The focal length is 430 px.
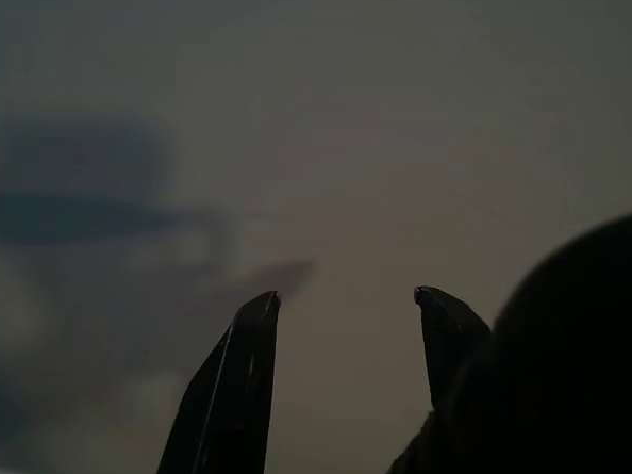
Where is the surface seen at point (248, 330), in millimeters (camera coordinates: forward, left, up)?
(92, 14, -20)

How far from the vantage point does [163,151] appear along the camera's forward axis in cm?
17.8

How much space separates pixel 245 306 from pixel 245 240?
0.317ft

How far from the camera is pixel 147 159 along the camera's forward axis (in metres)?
0.179

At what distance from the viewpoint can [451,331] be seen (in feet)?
0.309

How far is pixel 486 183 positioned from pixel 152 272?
0.536 feet

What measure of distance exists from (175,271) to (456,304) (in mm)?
145

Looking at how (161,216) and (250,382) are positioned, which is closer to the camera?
(250,382)

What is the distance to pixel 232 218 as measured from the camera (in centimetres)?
19.8

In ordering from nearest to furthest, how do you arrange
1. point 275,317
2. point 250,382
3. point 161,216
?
point 250,382 → point 275,317 → point 161,216

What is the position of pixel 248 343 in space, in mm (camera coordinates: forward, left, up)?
(89, 14, -21)

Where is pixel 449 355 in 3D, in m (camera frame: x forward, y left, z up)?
(0.088, -0.027, -0.024)

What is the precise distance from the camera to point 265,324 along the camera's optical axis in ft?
0.318

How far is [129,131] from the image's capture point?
172 mm

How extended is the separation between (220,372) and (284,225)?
123mm

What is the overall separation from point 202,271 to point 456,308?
13.9 centimetres

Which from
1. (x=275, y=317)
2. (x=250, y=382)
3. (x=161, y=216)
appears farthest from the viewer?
(x=161, y=216)

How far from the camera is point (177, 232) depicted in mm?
199

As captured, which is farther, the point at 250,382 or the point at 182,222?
the point at 182,222

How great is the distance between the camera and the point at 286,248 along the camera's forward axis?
207 mm

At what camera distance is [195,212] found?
195 millimetres
